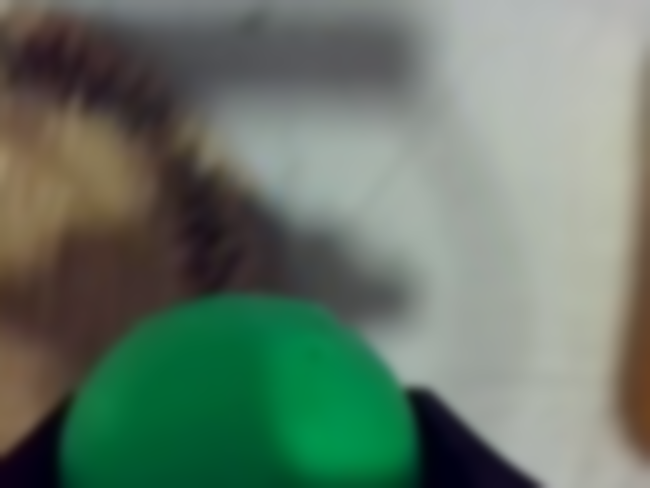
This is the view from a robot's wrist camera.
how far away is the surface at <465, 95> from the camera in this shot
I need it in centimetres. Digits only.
26.3
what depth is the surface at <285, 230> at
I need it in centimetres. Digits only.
25.8
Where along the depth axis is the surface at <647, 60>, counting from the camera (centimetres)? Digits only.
27.1
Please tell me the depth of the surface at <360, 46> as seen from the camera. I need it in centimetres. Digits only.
25.6
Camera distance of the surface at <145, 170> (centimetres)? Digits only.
24.1
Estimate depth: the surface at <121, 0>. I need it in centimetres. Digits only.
24.3
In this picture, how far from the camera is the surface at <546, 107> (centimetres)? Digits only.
26.7
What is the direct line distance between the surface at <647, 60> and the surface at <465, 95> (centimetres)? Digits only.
9.1
